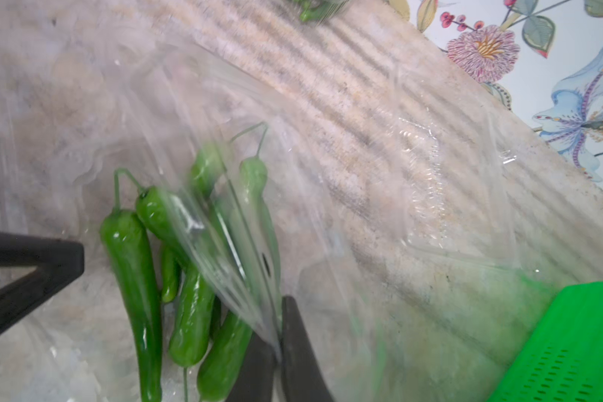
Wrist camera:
Straight-line range from the fingertips to the slim green pepper located at (122, 231): 9.2 cm.
